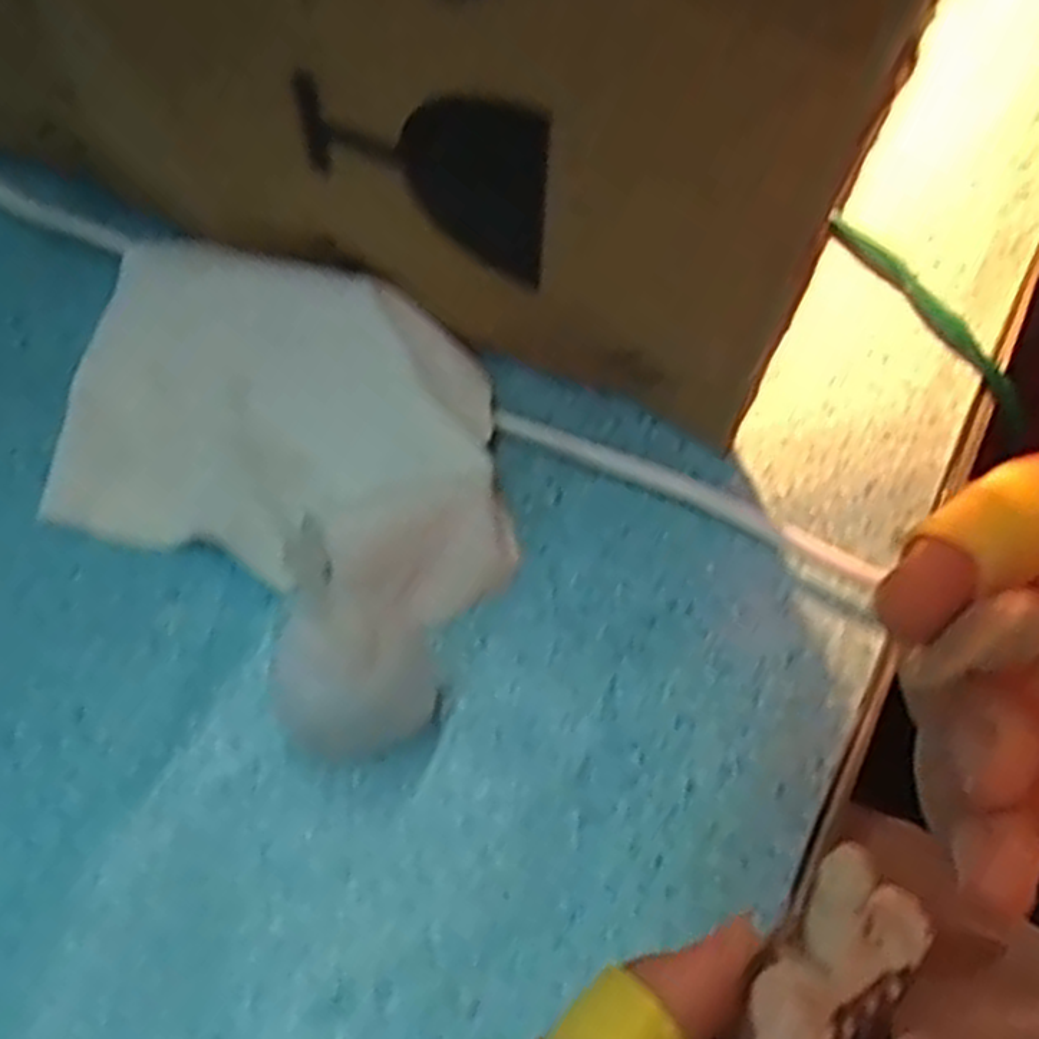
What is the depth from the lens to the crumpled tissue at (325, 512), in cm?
27.5
